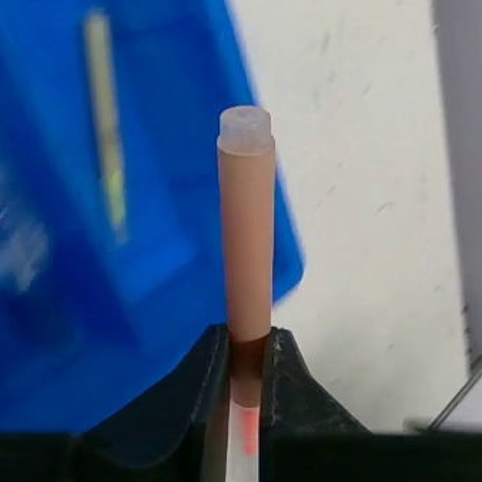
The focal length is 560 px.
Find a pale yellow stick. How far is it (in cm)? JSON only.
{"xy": [99, 52], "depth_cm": 28.3}
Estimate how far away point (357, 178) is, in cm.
46.4
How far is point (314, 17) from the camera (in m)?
0.405
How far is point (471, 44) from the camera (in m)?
0.569
